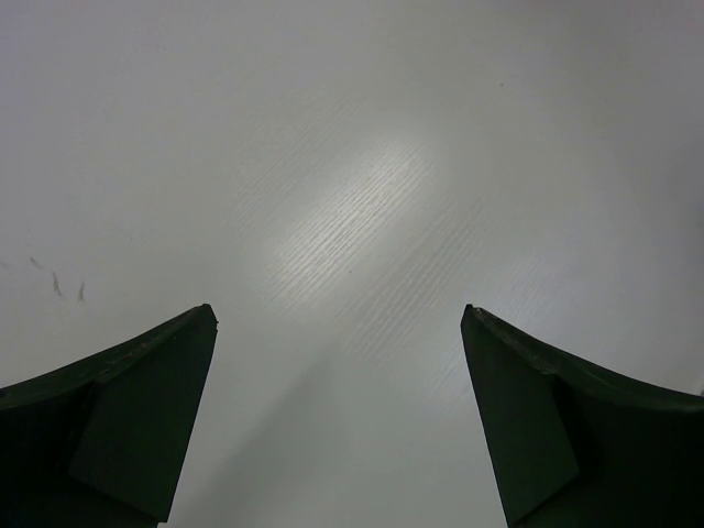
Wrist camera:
How far away does the spot at (518,279) sit from the point where this was shot? Roughly is fine. Tell me briefly. Answer: It's about 38 cm away.
depth from camera for the spot at (515,413)
Roughly is fine. Tell me briefly. Answer: Roughly 10 cm.
how far behind the spot at (85,446), depth-wise, is the spot at (656,17)? Roughly is fine. Tell me briefly. Answer: Depth difference is 38 cm.
Measure how far the spot at (195,220) and the spot at (515,413) are from each other. Roughly is fine. Tell me briefly. Answer: Just about 29 cm.
So how far away from us is the spot at (329,147) in this picture? Roughly is fine. Tell me briefly. Answer: Close to 36 cm.
the depth at the spot at (415,223)? Roughly is fine. Tell me briefly. Answer: Close to 37 cm.
how about the spot at (195,220), is it farther than 20 cm from the camera Answer: Yep.
